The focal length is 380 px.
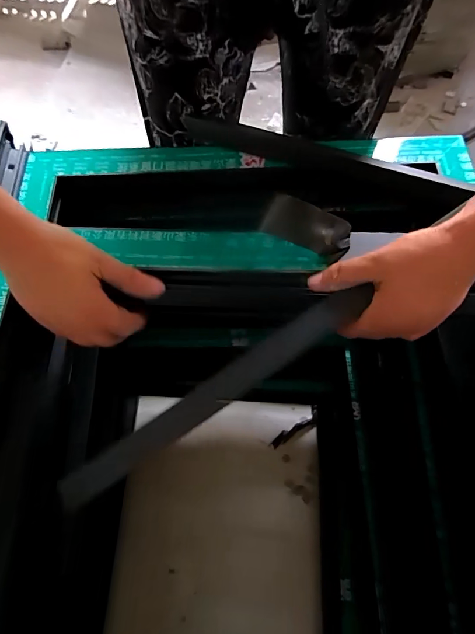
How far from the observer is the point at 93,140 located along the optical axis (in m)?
1.416

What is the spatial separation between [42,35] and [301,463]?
201.4 cm

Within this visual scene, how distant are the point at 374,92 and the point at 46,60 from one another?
65.34 inches

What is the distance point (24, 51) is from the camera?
5.301ft

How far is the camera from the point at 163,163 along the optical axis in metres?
0.492

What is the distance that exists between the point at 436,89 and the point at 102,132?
4.092ft

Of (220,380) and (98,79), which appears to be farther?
(98,79)

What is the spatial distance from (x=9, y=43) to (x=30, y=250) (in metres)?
1.964

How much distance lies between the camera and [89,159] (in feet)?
1.634

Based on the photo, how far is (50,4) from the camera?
66.64 inches

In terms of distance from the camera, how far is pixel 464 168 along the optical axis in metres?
0.476

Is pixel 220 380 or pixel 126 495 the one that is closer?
pixel 220 380

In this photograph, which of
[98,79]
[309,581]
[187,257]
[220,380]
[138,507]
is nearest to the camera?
[220,380]

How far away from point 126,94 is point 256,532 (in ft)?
5.123

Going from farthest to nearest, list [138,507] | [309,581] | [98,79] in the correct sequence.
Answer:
1. [98,79]
2. [138,507]
3. [309,581]

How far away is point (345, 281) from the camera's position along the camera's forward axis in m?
0.314

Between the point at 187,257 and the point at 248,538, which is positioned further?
the point at 248,538

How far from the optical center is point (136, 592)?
2.527 feet

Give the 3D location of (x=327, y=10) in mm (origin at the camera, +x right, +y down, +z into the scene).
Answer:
(100, -341, 418)

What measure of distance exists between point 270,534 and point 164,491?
25.7 centimetres

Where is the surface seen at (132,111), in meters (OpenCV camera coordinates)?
(-0.408, -0.795, 1.456)

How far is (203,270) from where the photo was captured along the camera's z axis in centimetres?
35.9

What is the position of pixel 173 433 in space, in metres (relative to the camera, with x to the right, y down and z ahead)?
(-0.053, 0.097, 0.314)
